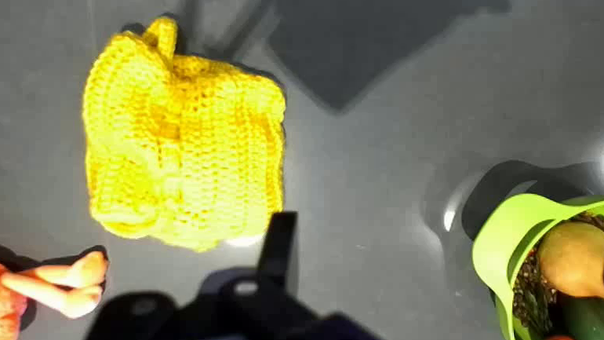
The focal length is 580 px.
Can I get the width of the yellow knitted cloth @ (183, 115)? Measure in millimetres. Roughly is fine. Just the number.
157
Camera distance of the yellow knitted cloth @ (183, 115)? Measure in millimetres. Roughly is fine. Just the number.
473
